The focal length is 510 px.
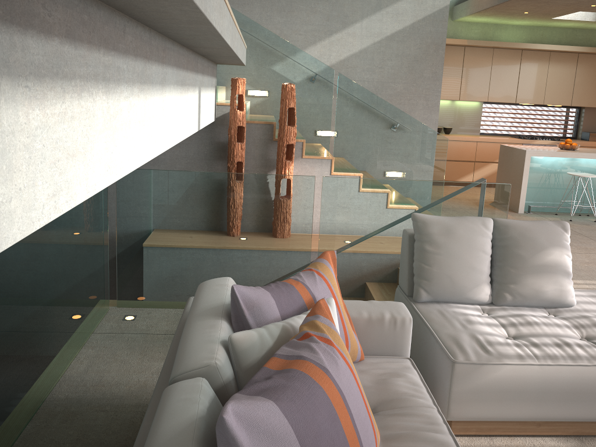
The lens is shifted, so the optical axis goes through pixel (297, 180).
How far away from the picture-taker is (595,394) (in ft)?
7.67

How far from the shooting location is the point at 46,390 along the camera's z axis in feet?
8.28

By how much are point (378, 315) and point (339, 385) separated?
947mm

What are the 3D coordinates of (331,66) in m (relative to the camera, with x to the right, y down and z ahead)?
(0.44, -1.50, 6.77)

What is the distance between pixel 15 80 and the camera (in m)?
1.03

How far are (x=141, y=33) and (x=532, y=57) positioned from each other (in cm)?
876

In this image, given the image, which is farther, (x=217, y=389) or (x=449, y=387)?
(x=449, y=387)

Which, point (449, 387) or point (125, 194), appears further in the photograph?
point (125, 194)

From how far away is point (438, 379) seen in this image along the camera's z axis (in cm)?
241

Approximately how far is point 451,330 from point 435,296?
351mm

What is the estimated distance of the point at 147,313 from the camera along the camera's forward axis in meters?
3.50

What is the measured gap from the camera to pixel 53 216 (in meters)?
1.25

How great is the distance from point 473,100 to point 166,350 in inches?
307

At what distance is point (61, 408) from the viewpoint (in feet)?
8.00

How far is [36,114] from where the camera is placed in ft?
3.73

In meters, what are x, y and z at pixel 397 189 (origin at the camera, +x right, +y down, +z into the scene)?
(0.69, 0.06, 3.55)

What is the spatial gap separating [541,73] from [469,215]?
6.83 metres

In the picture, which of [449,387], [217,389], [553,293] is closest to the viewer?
[217,389]

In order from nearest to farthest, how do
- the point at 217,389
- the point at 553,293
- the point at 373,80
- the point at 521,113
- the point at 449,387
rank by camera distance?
the point at 217,389 → the point at 449,387 → the point at 553,293 → the point at 373,80 → the point at 521,113

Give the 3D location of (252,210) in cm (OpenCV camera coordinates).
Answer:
(-31, 21, 351)

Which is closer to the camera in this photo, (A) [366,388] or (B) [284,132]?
(A) [366,388]

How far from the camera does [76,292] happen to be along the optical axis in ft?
9.46

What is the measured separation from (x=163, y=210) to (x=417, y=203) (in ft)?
5.70
